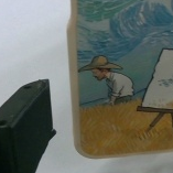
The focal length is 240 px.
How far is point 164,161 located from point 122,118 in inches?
2.86

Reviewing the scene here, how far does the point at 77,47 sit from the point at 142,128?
2.46 inches

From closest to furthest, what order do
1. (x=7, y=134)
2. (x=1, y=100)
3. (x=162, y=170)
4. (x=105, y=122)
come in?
1. (x=7, y=134)
2. (x=105, y=122)
3. (x=162, y=170)
4. (x=1, y=100)

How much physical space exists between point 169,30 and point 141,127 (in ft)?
0.193

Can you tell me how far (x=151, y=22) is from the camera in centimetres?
10.1

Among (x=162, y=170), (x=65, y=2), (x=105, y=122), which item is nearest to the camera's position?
(x=105, y=122)

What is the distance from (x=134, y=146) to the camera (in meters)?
0.143

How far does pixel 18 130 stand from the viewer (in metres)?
0.072

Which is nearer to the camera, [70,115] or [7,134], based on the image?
[7,134]

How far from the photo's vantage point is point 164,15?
0.100m

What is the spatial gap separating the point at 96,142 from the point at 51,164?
63 mm

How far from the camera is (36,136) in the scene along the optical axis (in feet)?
0.286

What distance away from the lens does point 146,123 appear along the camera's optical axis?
0.443 ft

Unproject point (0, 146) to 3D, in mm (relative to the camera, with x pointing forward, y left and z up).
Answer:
(71, 24, -17)

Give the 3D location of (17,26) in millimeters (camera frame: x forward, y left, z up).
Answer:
(313, 88, 76)

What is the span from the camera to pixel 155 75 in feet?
0.385

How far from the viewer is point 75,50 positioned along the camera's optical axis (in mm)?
108

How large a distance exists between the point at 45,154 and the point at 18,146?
125 mm

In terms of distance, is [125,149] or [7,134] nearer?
[7,134]

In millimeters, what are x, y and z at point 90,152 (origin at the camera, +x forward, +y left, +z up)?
(144, -3, -39)

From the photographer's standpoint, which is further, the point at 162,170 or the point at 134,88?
the point at 162,170

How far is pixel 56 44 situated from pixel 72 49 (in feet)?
0.589

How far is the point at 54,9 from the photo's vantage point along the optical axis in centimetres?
33.4
